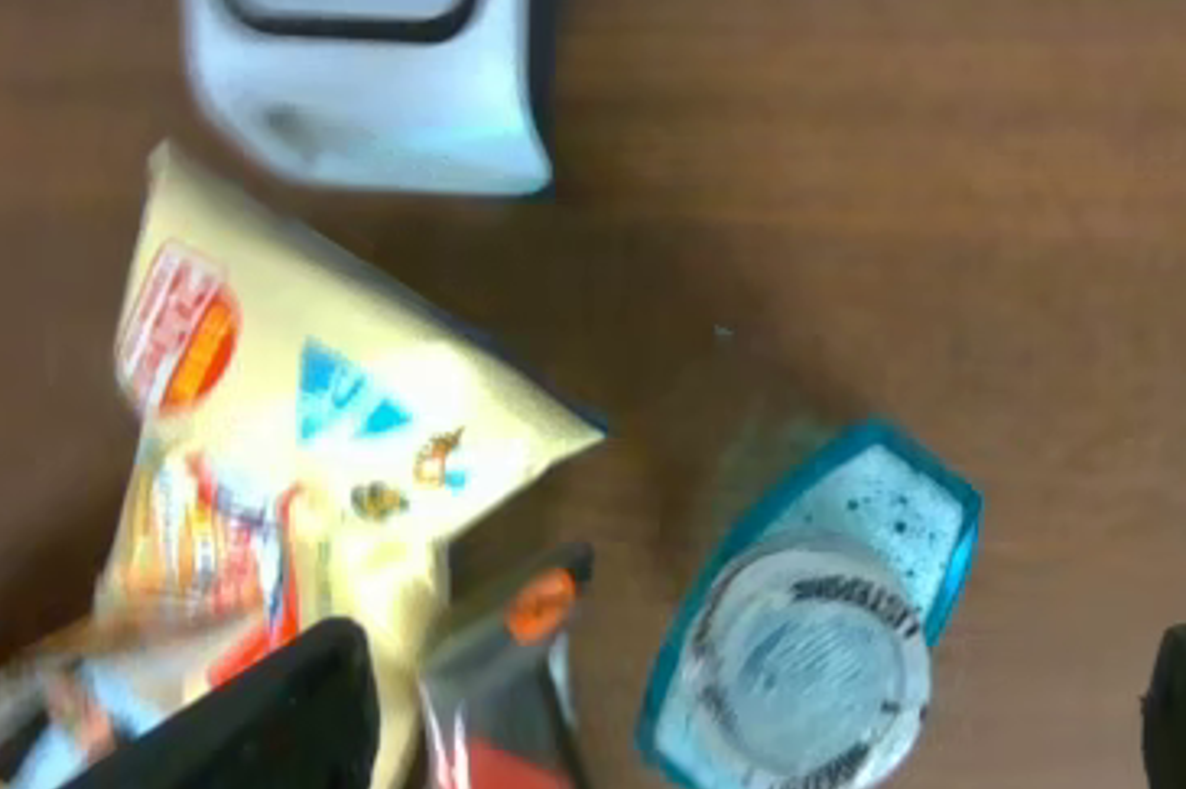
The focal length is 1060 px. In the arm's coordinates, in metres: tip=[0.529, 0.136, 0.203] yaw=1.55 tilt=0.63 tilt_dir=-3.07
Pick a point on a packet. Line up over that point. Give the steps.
Packet: at (349, 430)
Going straight down, the gripper lands at: (772, 630)
Offset right in the picture ≈ -0.110 m
Offset up in the picture ≈ 0.032 m
Picture right, in the arm's axes = (cos(yaw), sin(yaw)) = (cos(1.55), sin(1.55)) = (0.021, 1.000)
Picture up, in the arm's axes = (-sin(yaw), cos(yaw)) = (-1.000, 0.021)
Move = offset right × picture right + offset up × picture up = -0.110 × (0.021, 1.000) + 0.032 × (-1.000, 0.021) = (-0.034, -0.109) m
New position = tip + move = (0.529, 0.136) + (-0.034, -0.109) = (0.495, 0.027) m
Distance to move = √((-0.034)² + (-0.109)²) = 0.114 m
Lined up before the move (within 0.02 m)? 0.114 ≥ 0.02, so no
